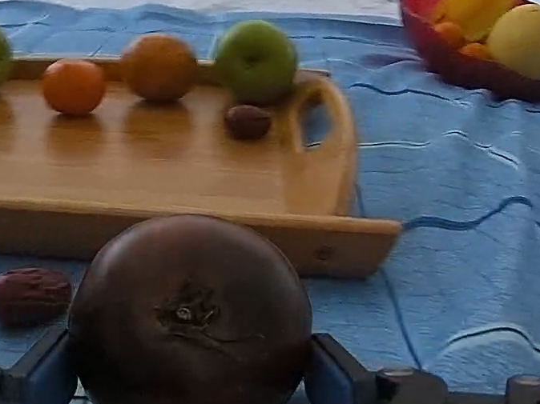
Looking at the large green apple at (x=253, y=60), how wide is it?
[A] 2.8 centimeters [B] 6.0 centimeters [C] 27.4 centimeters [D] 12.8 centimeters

B

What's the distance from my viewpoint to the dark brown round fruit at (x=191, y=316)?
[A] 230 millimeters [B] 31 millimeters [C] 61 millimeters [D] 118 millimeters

D

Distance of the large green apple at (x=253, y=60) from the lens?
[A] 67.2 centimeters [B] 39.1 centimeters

B

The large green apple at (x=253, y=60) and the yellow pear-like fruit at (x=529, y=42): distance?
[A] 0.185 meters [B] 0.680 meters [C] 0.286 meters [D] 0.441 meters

C

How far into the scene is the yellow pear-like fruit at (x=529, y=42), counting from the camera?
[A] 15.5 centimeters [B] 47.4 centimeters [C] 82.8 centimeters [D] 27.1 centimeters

B

